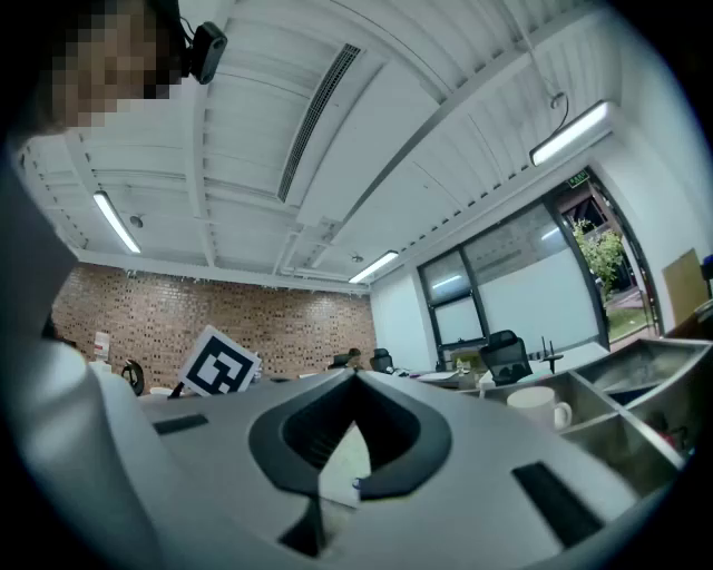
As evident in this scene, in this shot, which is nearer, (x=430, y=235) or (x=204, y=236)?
(x=204, y=236)

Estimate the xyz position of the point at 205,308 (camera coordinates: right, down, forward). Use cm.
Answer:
(-283.5, 48.1, 252.5)

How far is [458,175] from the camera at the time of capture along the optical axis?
1.831 m

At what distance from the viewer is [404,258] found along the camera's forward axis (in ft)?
11.235

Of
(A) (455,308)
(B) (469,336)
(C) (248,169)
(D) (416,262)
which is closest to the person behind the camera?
(C) (248,169)

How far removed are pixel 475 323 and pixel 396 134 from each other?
291.7 cm

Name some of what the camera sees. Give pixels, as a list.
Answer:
- white mug (537,408)

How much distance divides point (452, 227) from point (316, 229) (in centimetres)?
230.0

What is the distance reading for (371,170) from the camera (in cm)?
131.6

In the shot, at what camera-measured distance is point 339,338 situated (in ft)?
11.723

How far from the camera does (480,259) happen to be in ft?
8.512

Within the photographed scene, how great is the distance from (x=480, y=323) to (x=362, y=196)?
104.96 inches

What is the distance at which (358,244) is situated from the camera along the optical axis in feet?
9.859

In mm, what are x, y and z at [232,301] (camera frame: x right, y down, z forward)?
(-2419, 347, 2843)

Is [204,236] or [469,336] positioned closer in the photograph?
[204,236]

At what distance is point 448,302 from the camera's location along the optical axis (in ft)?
9.710

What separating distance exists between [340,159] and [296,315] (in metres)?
2.975

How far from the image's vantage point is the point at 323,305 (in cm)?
373.3
